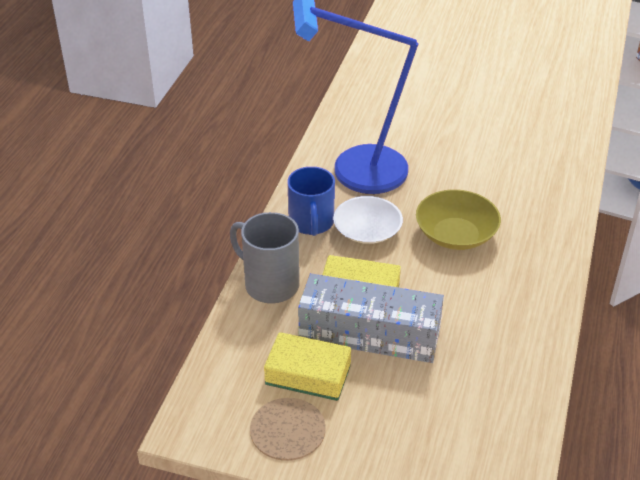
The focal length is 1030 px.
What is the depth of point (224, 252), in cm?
293.9
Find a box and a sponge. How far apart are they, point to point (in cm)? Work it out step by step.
Box: at (371, 317), depth: about 141.0 cm
Sponge: at (307, 366), depth: about 138.5 cm
Difference across the image: about 10.9 cm
Depth difference = 141.0 - 138.5 = 2.5 cm
Total distance = sqrt(difference across the image^2 + depth difference^2) = sqrt(10.9^2 + 2.5^2) = 11.2 cm
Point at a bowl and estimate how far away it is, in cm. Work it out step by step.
Position in the image: (368, 219)
Edges: (334, 220), (401, 220)
Size in the image = 401 - 334 = 67 px
True size: about 10.7 cm
Distance = focal length * true size / size in the image = 1030 * 10.7 / 67 = 164.5 cm
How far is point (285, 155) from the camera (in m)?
3.275
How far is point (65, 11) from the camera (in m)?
3.311
